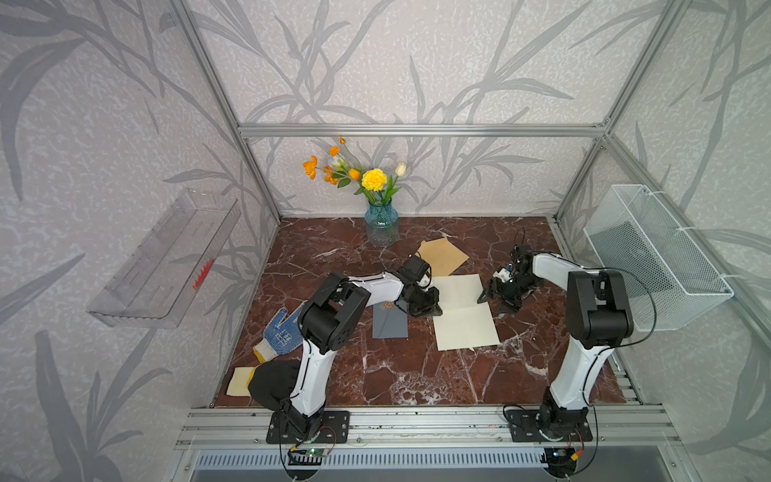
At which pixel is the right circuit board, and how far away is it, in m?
(560, 463), 0.702 m
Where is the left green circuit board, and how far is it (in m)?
(321, 453), 0.709 m
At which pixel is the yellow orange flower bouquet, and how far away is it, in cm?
(339, 168), 103.0 cm
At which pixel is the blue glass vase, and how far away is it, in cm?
(382, 221), 105.1 cm
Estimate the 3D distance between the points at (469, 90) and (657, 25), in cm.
48.1
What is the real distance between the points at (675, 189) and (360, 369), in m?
0.959
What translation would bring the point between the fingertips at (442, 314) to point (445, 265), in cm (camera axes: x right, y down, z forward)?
2.6, -14.6, 12.9
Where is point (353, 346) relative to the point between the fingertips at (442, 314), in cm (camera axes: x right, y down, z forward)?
-27.5, 8.2, -5.5
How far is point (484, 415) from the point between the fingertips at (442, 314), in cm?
29.2
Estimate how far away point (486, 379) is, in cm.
82.8
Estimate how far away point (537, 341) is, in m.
0.902
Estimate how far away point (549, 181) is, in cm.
115.1
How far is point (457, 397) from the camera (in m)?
0.799
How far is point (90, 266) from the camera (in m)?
0.534
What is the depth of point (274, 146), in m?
1.026
